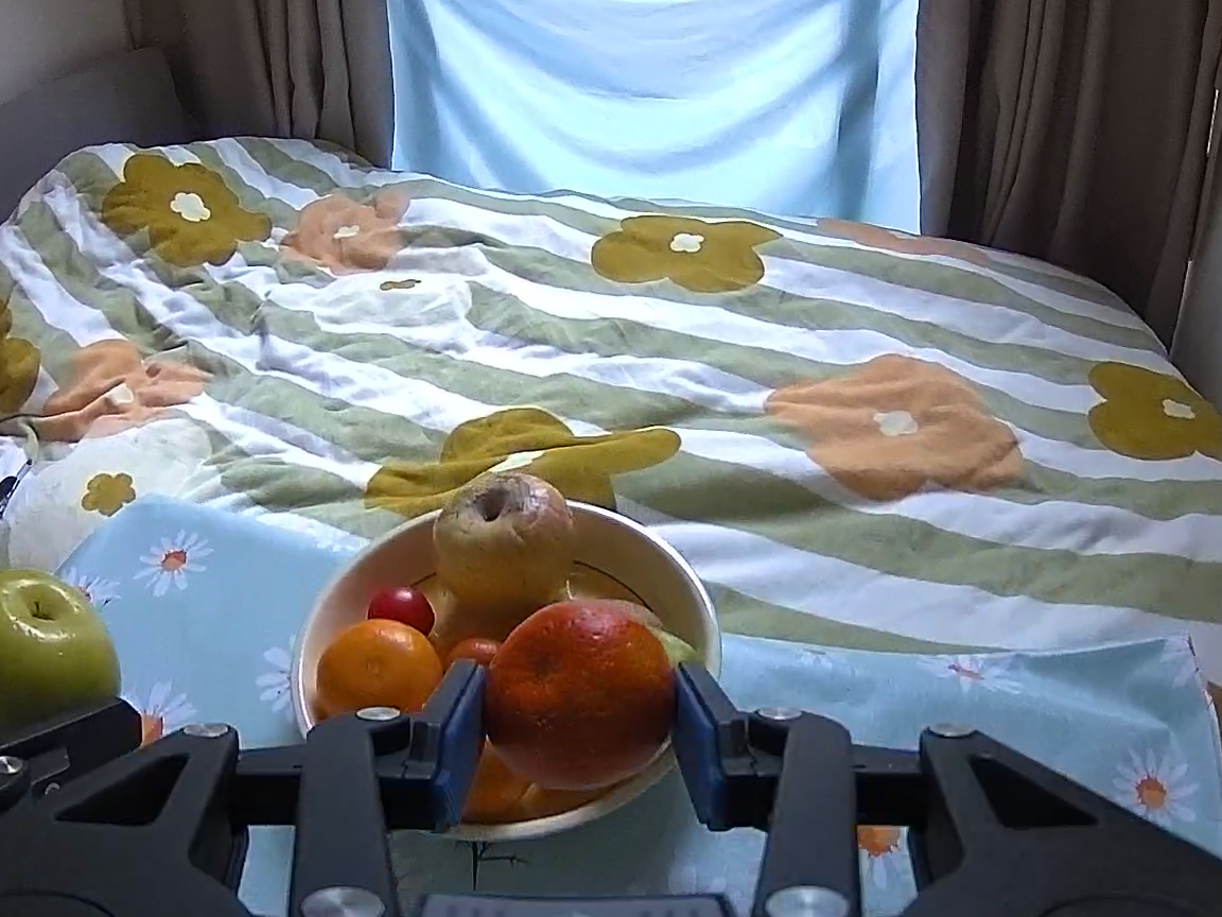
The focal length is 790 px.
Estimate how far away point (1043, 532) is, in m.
0.66
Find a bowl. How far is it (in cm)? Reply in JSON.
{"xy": [623, 550], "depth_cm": 41.3}
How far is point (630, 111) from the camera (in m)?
1.47
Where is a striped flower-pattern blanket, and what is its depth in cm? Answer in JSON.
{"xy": [888, 439], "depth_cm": 78.7}
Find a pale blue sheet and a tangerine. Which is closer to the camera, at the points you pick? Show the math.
Pale blue sheet: at (722, 51), depth ≈ 134.3 cm
Tangerine: at (581, 684), depth ≈ 12.4 cm
Compare the depths: 12.4 < 134.3
Closer to the camera: tangerine
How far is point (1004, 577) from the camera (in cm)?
63.1
